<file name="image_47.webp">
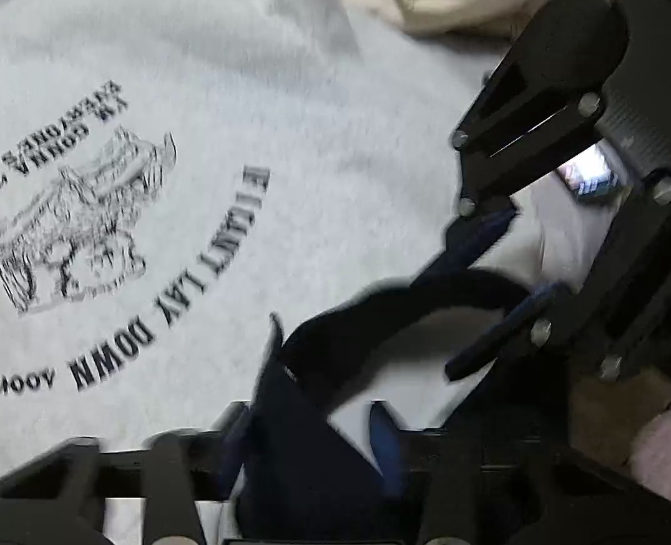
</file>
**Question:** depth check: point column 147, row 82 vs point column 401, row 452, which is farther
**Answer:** Point column 147, row 82.

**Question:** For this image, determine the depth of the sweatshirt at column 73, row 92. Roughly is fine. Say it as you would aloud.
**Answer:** Thirty-one centimetres.

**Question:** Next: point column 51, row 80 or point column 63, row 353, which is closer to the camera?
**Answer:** Point column 63, row 353.

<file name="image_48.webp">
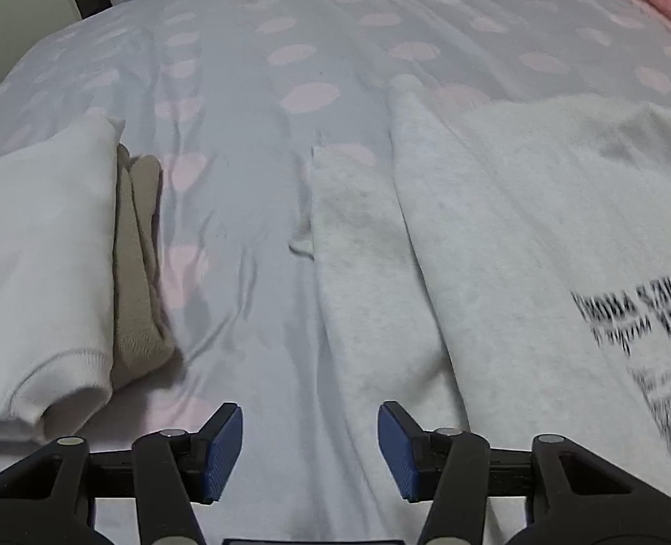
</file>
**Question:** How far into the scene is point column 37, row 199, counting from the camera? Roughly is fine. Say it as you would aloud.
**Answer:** Thirty-two centimetres.

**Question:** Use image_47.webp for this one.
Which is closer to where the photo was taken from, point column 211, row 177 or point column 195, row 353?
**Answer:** Point column 195, row 353.

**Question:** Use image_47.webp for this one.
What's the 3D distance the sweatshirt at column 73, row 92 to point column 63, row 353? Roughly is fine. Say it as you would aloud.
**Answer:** Twenty-three centimetres.

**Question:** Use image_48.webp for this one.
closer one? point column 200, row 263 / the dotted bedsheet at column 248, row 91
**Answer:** Point column 200, row 263.

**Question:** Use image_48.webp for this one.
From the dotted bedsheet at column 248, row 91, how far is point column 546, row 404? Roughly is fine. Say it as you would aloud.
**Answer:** Fifty-two centimetres.

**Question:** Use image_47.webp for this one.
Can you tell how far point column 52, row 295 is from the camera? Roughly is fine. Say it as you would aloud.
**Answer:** Twenty-two centimetres.

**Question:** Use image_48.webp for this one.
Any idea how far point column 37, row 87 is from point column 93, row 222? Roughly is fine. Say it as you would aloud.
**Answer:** Seventy-seven centimetres.

